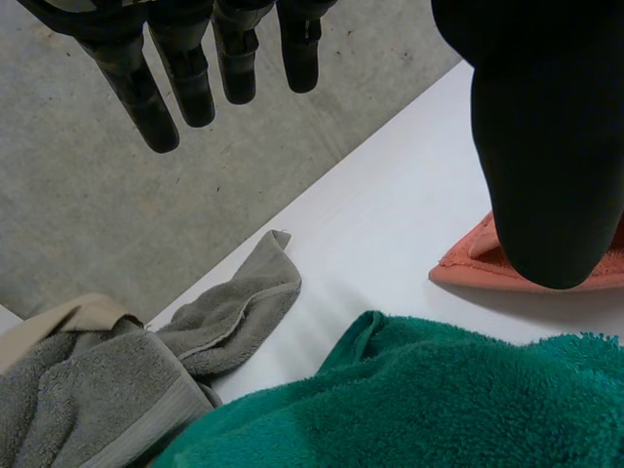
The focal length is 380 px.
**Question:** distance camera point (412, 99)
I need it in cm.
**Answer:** 72.7 cm.

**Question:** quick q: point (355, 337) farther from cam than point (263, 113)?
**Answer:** No.

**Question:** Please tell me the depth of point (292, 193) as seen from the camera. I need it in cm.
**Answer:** 69.2 cm.

